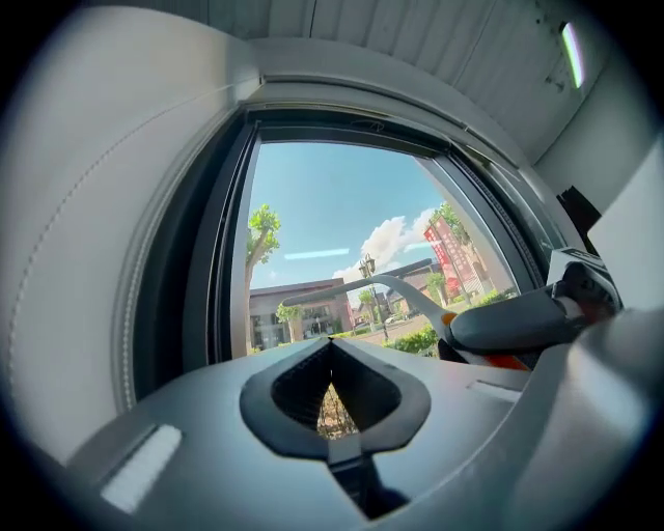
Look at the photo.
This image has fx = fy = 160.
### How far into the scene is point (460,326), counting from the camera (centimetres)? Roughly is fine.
8 centimetres.

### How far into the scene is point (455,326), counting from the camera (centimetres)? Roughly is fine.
8 centimetres.

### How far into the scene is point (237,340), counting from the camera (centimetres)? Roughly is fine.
15 centimetres.

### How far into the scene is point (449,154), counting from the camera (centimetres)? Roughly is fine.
50 centimetres.

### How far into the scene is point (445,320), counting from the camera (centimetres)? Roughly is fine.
9 centimetres.

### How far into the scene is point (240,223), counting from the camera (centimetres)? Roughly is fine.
22 centimetres.

